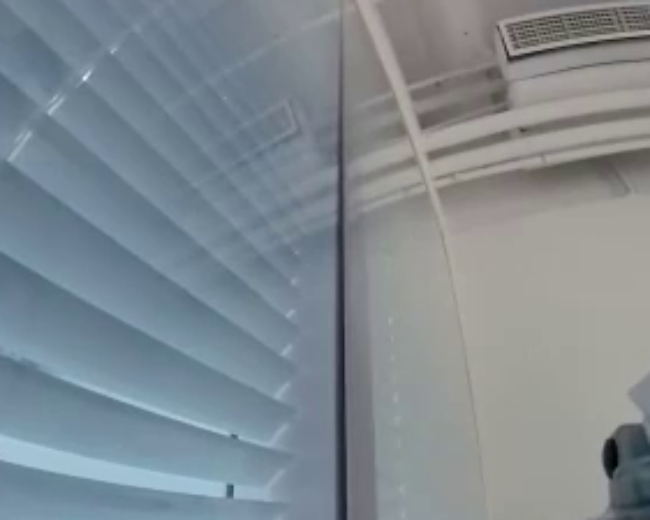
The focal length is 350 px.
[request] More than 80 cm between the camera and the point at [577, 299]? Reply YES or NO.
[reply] YES
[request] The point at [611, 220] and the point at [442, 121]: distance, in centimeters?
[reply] 113.4
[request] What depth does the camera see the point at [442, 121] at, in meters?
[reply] 2.098
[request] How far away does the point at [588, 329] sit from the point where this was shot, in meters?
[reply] 1.311
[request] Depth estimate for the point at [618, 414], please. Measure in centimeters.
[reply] 104.1
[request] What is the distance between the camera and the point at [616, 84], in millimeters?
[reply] 1404
